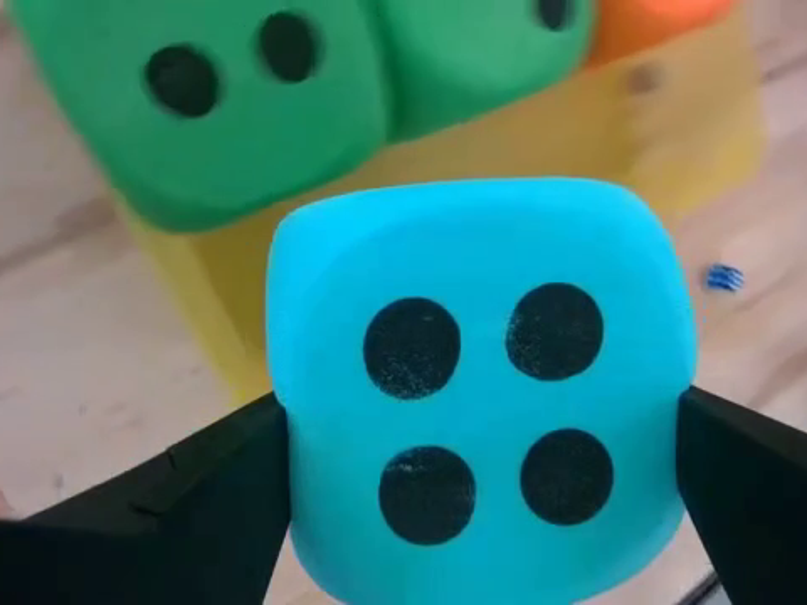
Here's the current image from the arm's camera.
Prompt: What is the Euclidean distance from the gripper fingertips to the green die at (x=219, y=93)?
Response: 3.9 inches.

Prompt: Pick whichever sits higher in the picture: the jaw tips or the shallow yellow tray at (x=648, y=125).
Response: The shallow yellow tray at (x=648, y=125).

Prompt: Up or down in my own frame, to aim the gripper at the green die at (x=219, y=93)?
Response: Up.

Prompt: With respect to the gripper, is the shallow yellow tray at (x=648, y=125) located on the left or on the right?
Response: Right.

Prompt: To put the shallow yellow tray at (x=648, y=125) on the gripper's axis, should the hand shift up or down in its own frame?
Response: Up.

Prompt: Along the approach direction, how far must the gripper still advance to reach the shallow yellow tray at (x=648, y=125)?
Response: 8.7 inches.

